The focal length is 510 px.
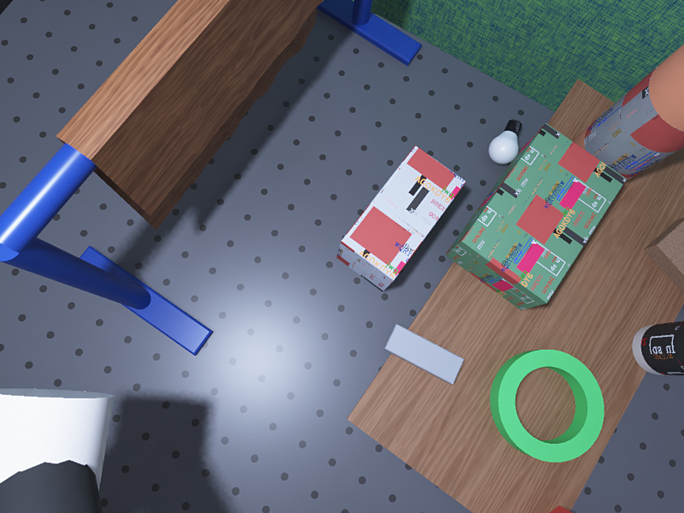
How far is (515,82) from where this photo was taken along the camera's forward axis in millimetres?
952

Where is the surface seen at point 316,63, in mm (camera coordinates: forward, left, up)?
(615, 30, 232)

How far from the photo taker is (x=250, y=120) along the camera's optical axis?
593 millimetres

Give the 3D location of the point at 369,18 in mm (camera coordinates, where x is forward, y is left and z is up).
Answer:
(619, -34, 289)

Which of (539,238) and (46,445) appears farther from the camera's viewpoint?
(539,238)

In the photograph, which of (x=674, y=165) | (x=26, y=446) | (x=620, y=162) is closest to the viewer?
(x=26, y=446)

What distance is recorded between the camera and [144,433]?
0.51 m

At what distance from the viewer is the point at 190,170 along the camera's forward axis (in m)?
0.49

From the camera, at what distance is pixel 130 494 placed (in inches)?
19.70

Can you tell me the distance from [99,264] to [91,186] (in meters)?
0.09

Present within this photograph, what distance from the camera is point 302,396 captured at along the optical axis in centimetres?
53.1

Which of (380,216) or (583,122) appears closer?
(380,216)

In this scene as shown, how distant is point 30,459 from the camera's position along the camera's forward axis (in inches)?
9.33

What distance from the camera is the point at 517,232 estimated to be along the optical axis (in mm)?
514

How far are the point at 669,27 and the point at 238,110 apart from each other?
0.61 meters

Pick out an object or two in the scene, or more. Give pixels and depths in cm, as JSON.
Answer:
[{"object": "box", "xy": [536, 219], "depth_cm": 51.9}, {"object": "block", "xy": [423, 354], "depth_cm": 53.1}]

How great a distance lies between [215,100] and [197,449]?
341mm

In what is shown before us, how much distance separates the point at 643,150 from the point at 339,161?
311 mm
